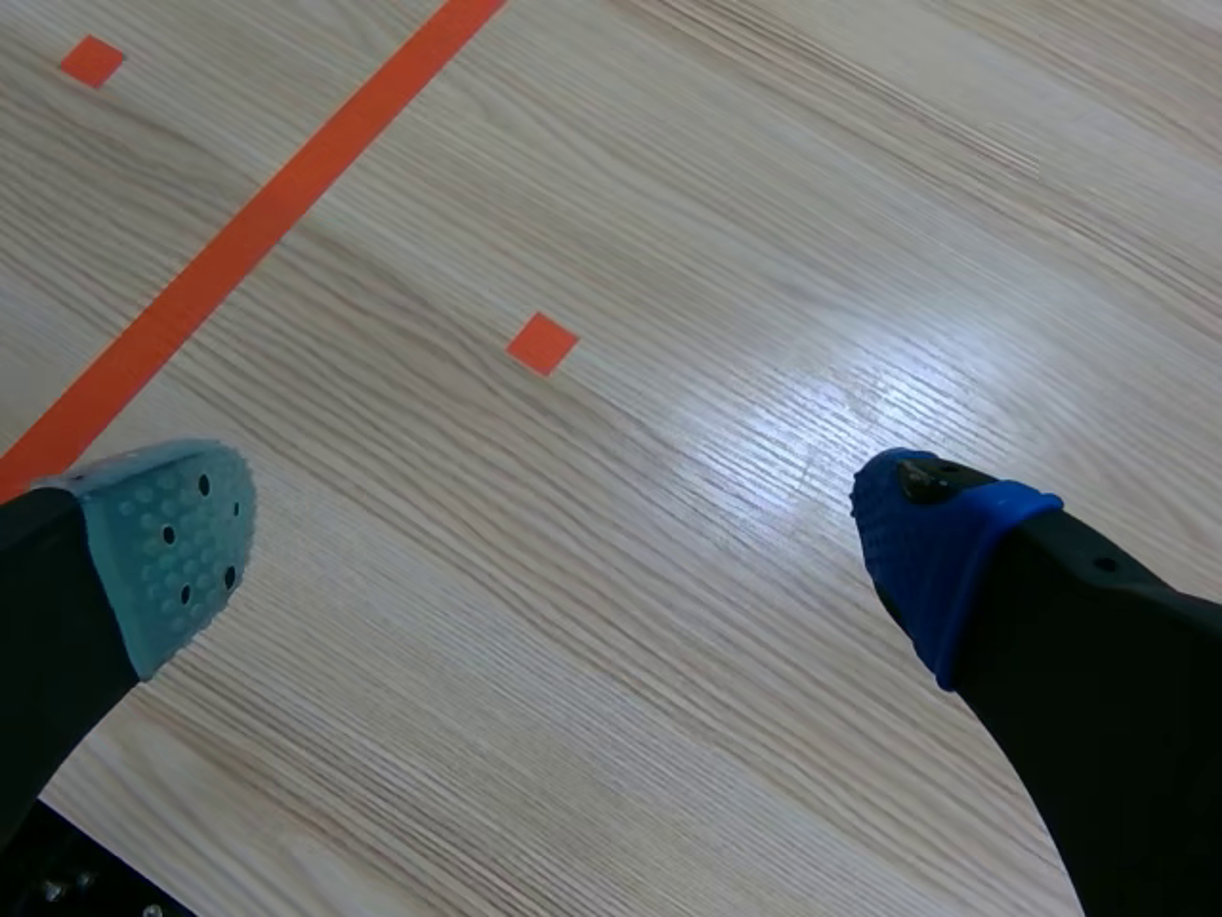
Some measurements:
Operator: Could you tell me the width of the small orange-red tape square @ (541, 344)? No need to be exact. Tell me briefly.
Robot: Maybe 2cm.
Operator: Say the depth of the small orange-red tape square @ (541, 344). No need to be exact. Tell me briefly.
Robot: Estimated at 28cm.
